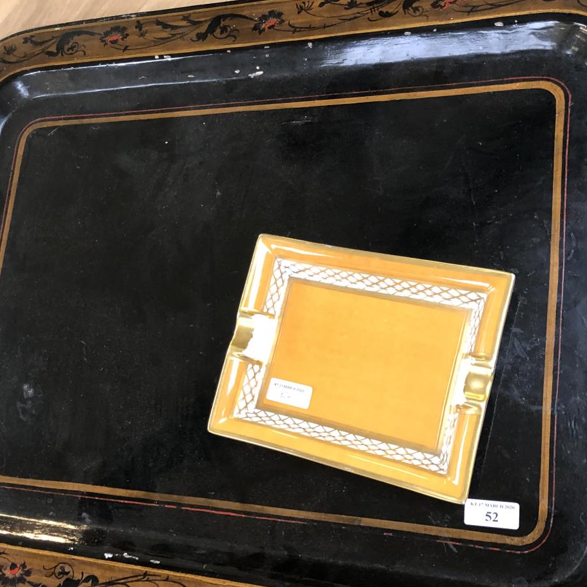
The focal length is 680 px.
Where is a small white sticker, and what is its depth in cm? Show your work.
Pixel: (491, 514)
Endpoints: (463, 510), (519, 517)
Span in pixels = √((519 - 463)² + (517 - 510)²) = 56 px
Real span ≈ 3.9 cm
Depth = focal length × real span / span in pixels = 680 × 3.9 / 56 = 47.4 cm
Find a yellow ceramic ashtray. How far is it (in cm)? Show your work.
Pixel: (362, 363)
Endpoints: (232, 340), (487, 386)
Span in pixels = √((487 - 232)² + (386 - 340)²) = 259 px
Real span ≈ 18.5 cm
Depth = focal length × real span / span in pixels = 680 × 18.5 / 259 = 48.6 cm
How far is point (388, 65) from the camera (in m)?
0.525
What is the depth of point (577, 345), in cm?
46.8
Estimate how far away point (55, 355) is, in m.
0.570
